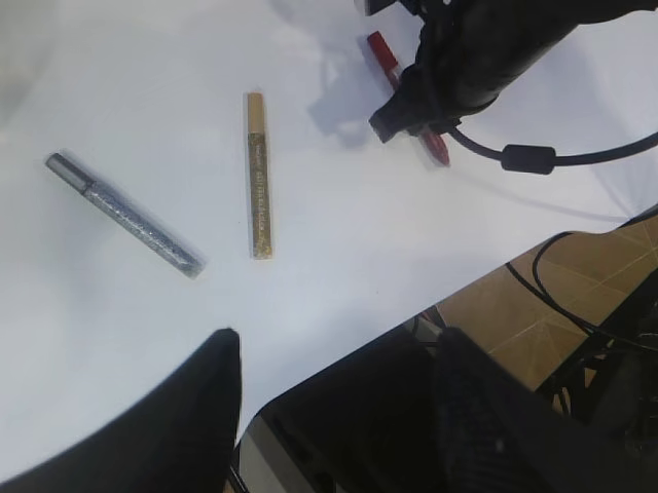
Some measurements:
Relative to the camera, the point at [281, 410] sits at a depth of 80.5 centimetres.
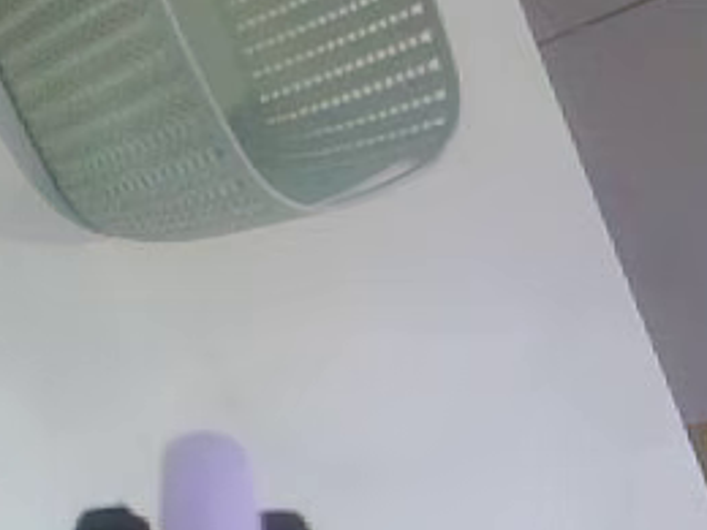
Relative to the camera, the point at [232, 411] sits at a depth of 50.6 centimetres.
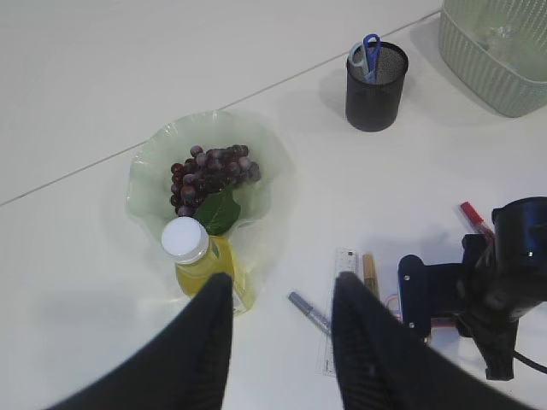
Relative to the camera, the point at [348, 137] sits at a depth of 64.5 centimetres.
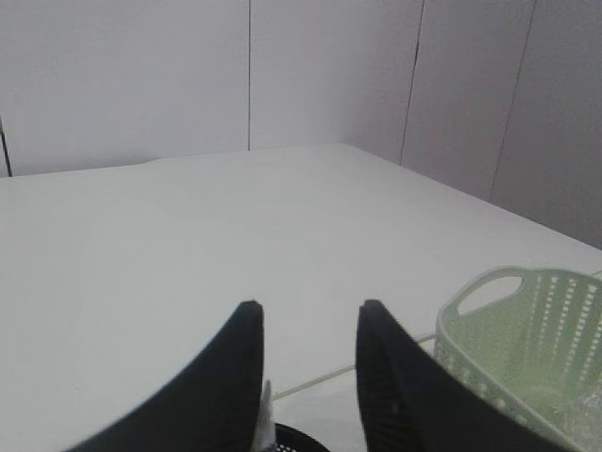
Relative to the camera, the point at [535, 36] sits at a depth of 110.7 centimetres.
